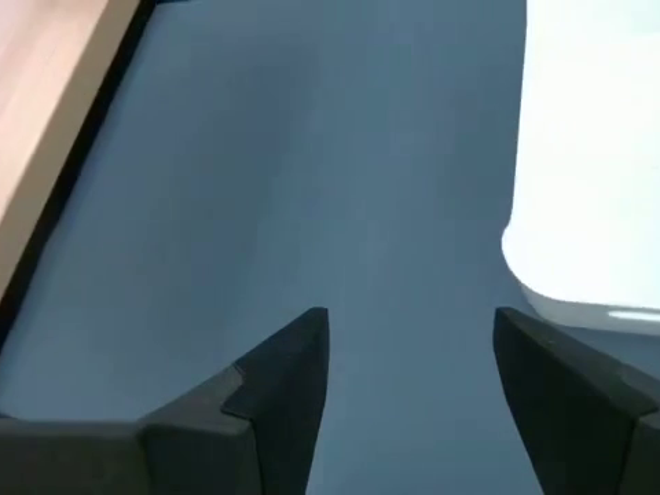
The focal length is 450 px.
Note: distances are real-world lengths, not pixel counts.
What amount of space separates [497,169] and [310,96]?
0.505 feet

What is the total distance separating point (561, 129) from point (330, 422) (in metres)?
0.214

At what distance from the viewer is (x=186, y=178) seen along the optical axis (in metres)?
0.357

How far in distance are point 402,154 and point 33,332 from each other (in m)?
0.311

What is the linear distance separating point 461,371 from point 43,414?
292 millimetres

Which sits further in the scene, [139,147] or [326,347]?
[139,147]

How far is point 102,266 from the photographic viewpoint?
35.9 cm

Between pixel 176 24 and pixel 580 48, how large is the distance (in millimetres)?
356

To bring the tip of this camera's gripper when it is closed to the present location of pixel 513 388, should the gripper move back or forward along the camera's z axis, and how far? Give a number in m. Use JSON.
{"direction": "back", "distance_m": 0.019}

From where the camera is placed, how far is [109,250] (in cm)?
36.2

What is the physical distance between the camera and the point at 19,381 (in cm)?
34.8

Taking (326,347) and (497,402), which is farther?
(497,402)

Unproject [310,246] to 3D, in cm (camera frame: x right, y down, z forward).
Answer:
(-1.2, 0.0, 29.1)

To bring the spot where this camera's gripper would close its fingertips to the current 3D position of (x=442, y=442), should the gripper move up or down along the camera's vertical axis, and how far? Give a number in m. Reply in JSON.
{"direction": "down", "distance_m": 0.078}

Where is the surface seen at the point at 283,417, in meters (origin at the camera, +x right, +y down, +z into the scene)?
(-0.007, 0.027, 0.071)

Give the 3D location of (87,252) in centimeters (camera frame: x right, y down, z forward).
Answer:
(-19.2, 0.4, 37.0)

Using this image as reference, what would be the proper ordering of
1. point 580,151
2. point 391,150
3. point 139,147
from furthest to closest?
1. point 139,147
2. point 391,150
3. point 580,151

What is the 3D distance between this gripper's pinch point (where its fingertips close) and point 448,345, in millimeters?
138

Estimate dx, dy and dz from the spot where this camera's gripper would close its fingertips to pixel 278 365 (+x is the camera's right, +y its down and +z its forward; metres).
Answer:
(-0.029, 0.000, -0.033)

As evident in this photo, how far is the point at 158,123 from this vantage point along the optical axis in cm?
39.3

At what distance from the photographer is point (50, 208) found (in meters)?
0.401

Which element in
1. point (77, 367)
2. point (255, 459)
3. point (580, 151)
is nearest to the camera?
point (255, 459)

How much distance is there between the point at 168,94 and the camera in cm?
40.2

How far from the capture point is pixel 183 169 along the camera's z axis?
14.26 inches

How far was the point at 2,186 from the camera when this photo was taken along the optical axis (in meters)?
0.181

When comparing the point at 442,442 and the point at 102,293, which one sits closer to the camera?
the point at 442,442

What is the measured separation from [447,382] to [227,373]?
7.10 inches
